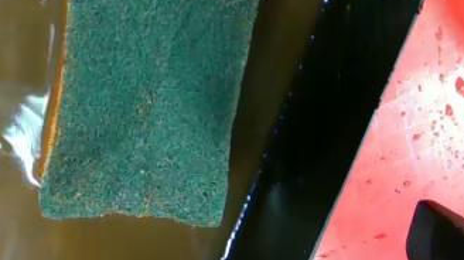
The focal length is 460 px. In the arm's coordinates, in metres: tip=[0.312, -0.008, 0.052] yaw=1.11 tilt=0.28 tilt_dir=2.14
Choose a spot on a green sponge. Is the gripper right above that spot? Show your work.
Green sponge: pixel (150, 71)
Going straight down, the gripper lands at: (154, 144)
Gap right in the image ≈ -0.001 m
Gap up in the image ≈ 0.022 m
Image right, in the arm's axes = (cos(yaw), sin(yaw)) = (cos(1.11), sin(1.11)) = (0.445, 0.896)
Image up, in the arm's axes = (-sin(yaw), cos(yaw)) = (-0.896, 0.445)
Move = gap right × image right + gap up × image up = -0.001 × (0.445, 0.896) + 0.022 × (-0.896, 0.445) = (-0.020, 0.009) m
New position = tip + move = (0.312, -0.008) + (-0.020, 0.009) = (0.292, 0.001) m
Distance to move = √((-0.020)² + 0.009²) = 0.022 m
Lined up (within 0.02 m)? 0.022 ≥ 0.02, so no
